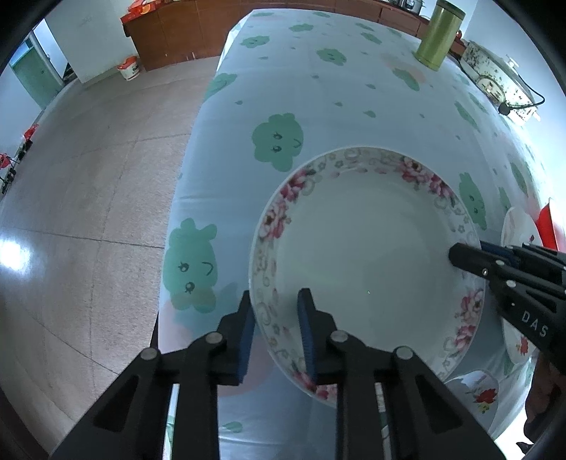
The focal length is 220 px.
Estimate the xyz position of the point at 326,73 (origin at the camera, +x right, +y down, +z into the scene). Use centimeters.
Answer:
(6.1, -20.8, 20.3)

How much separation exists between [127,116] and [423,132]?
2.09 metres

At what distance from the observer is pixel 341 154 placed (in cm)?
13.4

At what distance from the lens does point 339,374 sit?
0.06 m

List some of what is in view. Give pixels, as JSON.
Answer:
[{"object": "smaller flowered bowl", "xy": [474, 387]}, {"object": "patterned appliance", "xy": [495, 71]}, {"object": "green canister", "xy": [440, 34]}, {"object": "tiled floor", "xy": [88, 212]}]

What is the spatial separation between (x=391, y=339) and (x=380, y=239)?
0.242 ft

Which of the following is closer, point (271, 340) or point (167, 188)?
point (271, 340)

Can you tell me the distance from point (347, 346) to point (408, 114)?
256 mm

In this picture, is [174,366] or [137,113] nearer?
[174,366]

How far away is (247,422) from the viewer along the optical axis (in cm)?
11.1

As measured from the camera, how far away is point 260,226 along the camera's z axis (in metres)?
0.12

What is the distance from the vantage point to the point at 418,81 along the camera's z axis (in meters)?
0.22

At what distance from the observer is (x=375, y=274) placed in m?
0.14

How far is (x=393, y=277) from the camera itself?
5.45 inches

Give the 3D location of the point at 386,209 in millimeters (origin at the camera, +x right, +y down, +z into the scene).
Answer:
(83, -25, 149)

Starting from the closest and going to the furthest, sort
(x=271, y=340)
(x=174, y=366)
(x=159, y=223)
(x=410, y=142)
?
(x=174, y=366) → (x=271, y=340) → (x=410, y=142) → (x=159, y=223)

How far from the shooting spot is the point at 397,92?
0.654 feet

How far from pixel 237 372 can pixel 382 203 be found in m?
0.15
